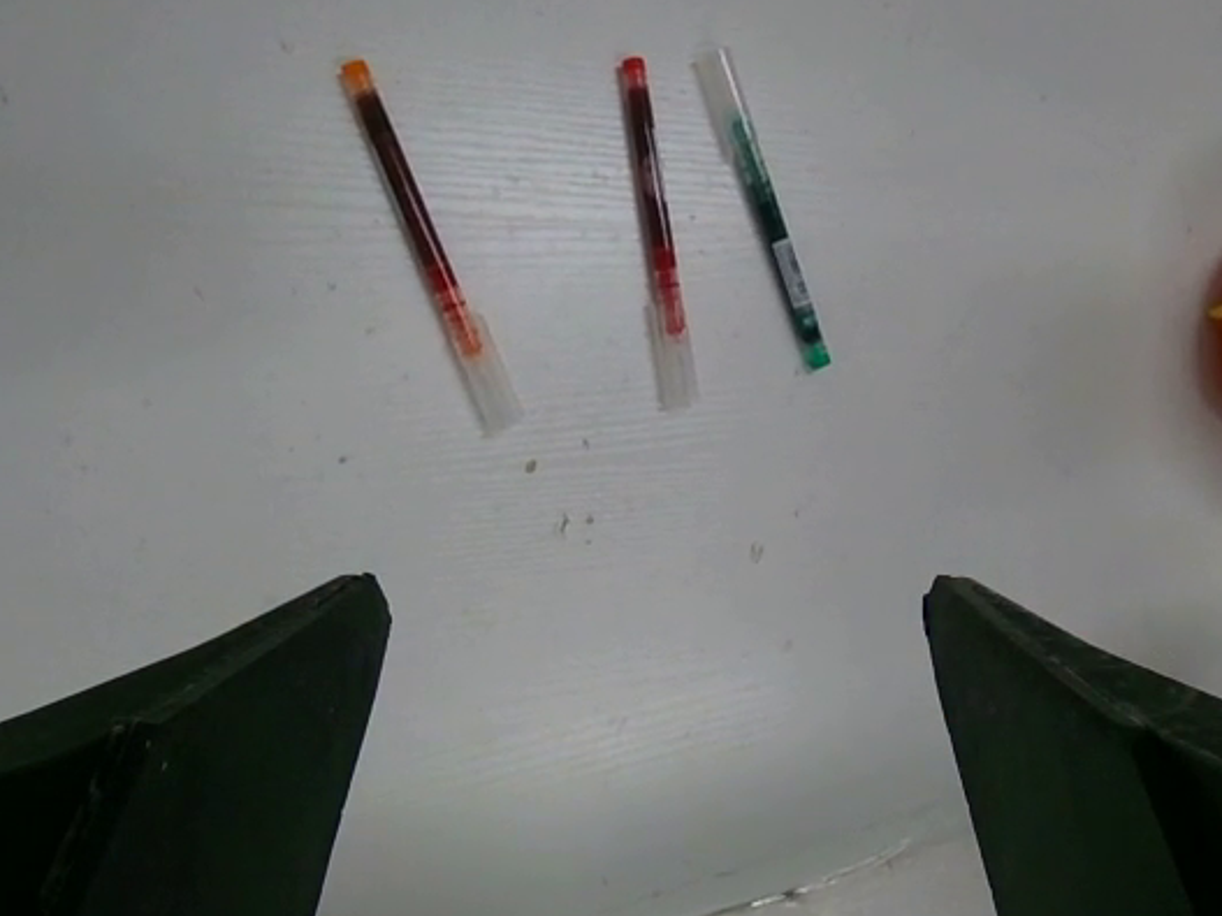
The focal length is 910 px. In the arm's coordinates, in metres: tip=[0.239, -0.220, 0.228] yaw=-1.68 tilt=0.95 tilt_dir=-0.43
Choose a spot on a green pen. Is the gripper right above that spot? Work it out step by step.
Green pen: pixel (717, 75)
Going straight down, the gripper lands at: (446, 533)
Error right in the image: about 0.113 m
Error up in the image: about 0.193 m
Image right, in the arm's axes = (cos(yaw), sin(yaw)) = (cos(-1.68), sin(-1.68)) = (-0.109, -0.994)
Image up, in the arm's axes = (-sin(yaw), cos(yaw)) = (0.994, -0.109)
Move = error right * image right + error up * image up = 0.113 * (-0.109, -0.994) + 0.193 * (0.994, -0.109) = (0.180, -0.133) m
Target = tip + move = (0.239, -0.220) + (0.180, -0.133) = (0.419, -0.353) m
Distance to move = sqrt(0.180^2 + (-0.133)^2) = 0.224 m
Lined up (within 0.02 m)? 0.224 >= 0.02, so no
